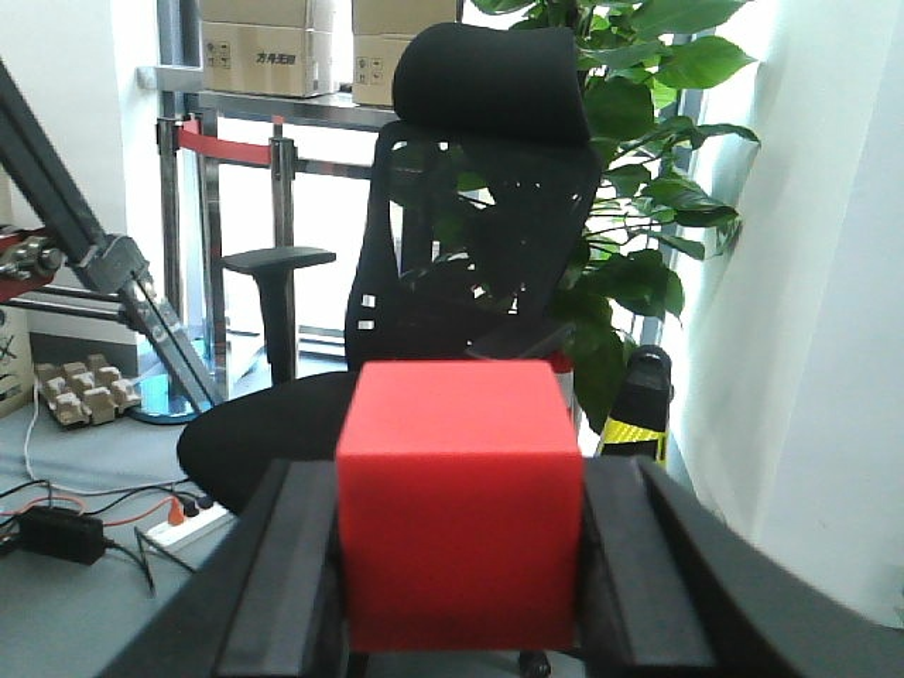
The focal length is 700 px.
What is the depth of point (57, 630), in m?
1.299
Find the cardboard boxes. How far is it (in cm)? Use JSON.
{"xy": [262, 54], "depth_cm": 168.4}
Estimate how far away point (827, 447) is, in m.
1.205
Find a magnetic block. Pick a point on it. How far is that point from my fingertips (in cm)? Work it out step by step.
Where the fingertips would meet: pixel (452, 488), depth ≈ 12.0 cm
Magnetic block: pixel (461, 495), depth ≈ 8.5 cm
Forward = object depth - fingertip depth = 8.5 - 12.0 = -3.5 cm
Right of the fingertips ≈ 0.1 cm
Down from the fingertips ≈ -0.8 cm
Distance = sqrt(forward^2 + right^2 + down^2) = sqrt((-3.5)^2 + 0.1^2 + (-0.8)^2) = 3.6 cm
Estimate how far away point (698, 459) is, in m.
1.702
